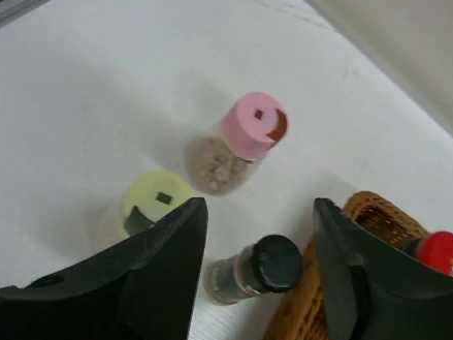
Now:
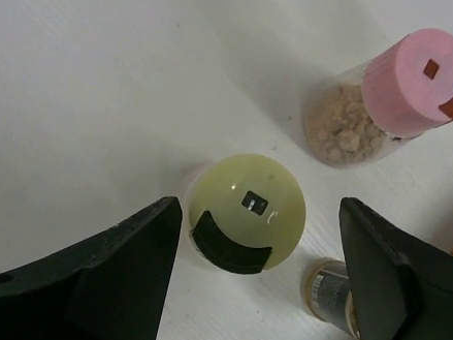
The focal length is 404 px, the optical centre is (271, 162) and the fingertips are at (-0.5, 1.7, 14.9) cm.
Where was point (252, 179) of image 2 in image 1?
[160, 184]
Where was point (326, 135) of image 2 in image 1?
[205, 173]
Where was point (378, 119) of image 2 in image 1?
[234, 151]
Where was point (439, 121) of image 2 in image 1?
[268, 142]
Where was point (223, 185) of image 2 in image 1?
[141, 190]
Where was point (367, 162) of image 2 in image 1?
[237, 187]
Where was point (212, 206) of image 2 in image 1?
[137, 202]
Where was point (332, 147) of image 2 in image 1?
[211, 180]
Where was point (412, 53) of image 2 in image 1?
[246, 106]
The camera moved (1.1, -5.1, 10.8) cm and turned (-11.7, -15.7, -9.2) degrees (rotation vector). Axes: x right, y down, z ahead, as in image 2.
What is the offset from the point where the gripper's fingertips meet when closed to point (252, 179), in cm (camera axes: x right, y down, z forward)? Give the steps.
In image 1: (160, 184)
Lens distortion: small
Corrected for the turn = (160, 184) rotated by (11.7, 15.7, 9.2) degrees = (277, 93)
Parallax in y = 93 - 179 = -86 px
Pixels from centre = 93 - 162 = -69 px
Depth = (focal length * move down - pixels from centre * move ahead) / parallax = (404 * (-5.1) - (-69) * 10.8) / (-86) = (-2060.4 - (-745.2)) / (-86) = -1315.2 / (-86) = 15.3 cm
Right of the camera = (x - centre x) * depth / focal length = (252 - 271) * 15.3 / 404 = -0.7 cm
Down from the camera = (y - centre y) * depth / focal length = (179 - 162) * 15.3 / 404 = 0.6 cm
From the fingertips = (right, down, depth) - fingertips = (-0.7, 0.6, 15.3) - (-0.5, 1.7, 14.9) = (-0.2, -1.1, 0.4) cm
Would closing now pinch that exact spot? maybe
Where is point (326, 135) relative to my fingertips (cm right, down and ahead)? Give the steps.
In image 1: (205, 173)
Lens distortion: small
Corrected for the turn = (205, 173) rotated by (11.7, 15.7, 9.2) degrees = (322, 88)
Parallax in y = 88 - 135 = -47 px
Pixels from centre = 88 - 162 = -74 px
Depth = (focal length * move down - pixels from centre * move ahead) / parallax = (404 * (-5.1) - (-74) * 10.8) / (-47) = (-2060.4 - (-799.2)) / (-47) = -1261.2 / (-47) = 26.8 cm
Right of the camera = (x - centre x) * depth / focal length = (326 - 271) * 26.8 / 404 = 3.6 cm
Down from the camera = (y - centre y) * depth / focal length = (135 - 162) * 26.8 / 404 = -1.8 cm
From the fingertips = (right, down, depth) - fingertips = (3.6, -1.8, 26.8) - (-0.5, 1.7, 14.9) = (4.1, -3.5, 11.9) cm
Would closing now pinch that exact spot? no
